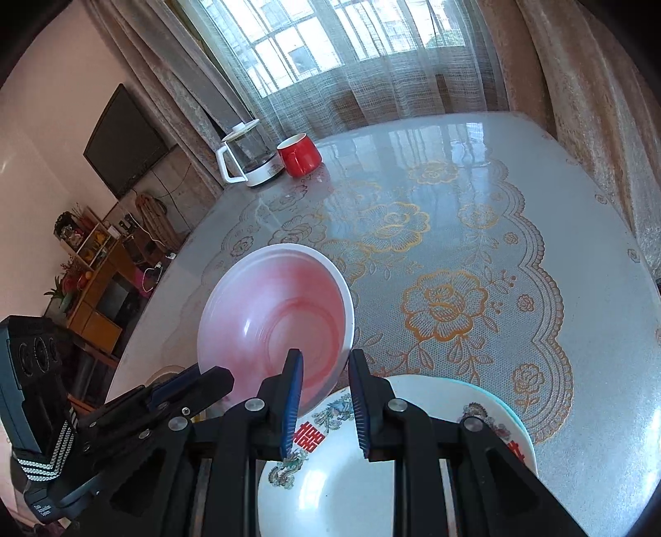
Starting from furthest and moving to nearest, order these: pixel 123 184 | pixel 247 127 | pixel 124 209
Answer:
pixel 124 209 > pixel 123 184 > pixel 247 127

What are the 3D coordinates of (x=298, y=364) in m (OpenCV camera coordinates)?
(-0.012, 0.033, 0.107)

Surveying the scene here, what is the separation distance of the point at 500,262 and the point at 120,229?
9.435ft

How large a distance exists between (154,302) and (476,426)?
2.122 feet

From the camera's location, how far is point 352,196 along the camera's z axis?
0.427m

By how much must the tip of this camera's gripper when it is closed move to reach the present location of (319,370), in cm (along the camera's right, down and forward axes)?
(-0.5, 1.6, 3.0)

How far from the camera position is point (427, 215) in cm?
32.6

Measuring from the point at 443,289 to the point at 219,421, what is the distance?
24.5 cm

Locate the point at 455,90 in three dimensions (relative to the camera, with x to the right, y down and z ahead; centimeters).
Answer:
(46.9, -71.8, 61.8)

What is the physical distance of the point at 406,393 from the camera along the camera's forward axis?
161 mm

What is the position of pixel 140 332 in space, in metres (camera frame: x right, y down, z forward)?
(-0.428, 0.101, 0.468)

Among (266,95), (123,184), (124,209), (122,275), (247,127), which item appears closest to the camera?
(247,127)

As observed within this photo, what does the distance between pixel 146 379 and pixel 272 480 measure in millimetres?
354

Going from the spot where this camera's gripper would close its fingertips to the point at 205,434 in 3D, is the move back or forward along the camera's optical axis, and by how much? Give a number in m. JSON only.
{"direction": "back", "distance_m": 0.064}

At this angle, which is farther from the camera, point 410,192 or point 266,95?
point 266,95

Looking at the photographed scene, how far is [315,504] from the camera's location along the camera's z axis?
147 millimetres

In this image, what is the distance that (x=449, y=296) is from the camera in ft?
0.796

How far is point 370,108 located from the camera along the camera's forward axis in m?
0.793

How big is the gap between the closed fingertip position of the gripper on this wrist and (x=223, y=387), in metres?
0.070

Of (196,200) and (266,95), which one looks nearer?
(266,95)

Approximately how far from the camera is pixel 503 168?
1.053 ft

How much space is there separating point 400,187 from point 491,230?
0.178m

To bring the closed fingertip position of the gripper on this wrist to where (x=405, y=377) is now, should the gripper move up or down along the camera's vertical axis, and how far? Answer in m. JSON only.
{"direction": "down", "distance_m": 0.026}

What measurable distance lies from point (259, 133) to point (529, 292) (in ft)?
2.219

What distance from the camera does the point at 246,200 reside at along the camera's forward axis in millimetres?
621

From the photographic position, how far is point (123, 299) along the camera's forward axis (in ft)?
7.797

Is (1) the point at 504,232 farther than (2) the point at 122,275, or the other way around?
(2) the point at 122,275
